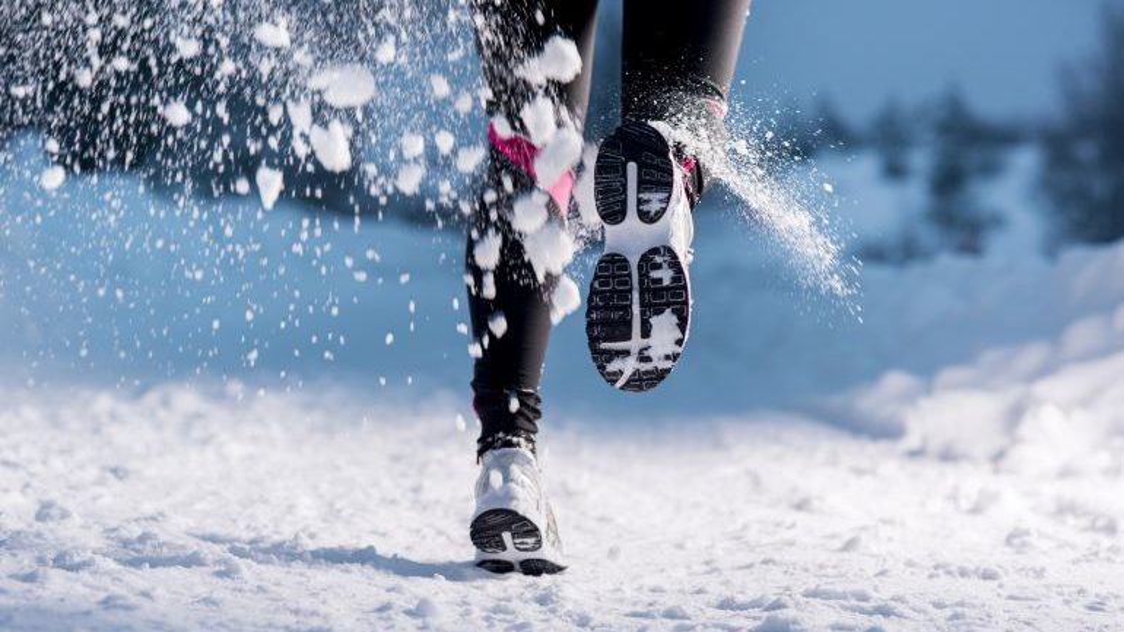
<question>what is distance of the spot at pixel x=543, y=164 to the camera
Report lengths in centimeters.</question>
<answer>173.3 centimeters from the camera.</answer>
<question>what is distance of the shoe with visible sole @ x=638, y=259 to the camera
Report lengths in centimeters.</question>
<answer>164.2 centimeters from the camera.</answer>
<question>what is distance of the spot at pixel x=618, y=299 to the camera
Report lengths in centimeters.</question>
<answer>163.5 centimeters from the camera.</answer>
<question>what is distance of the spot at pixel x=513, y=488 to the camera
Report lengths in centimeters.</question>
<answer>176.1 centimeters from the camera.</answer>
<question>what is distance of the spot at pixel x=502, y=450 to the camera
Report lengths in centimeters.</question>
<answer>180.5 centimeters from the camera.</answer>
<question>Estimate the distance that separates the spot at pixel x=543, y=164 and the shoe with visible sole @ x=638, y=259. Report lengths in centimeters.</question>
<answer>The distance is about 16.6 centimeters.</answer>
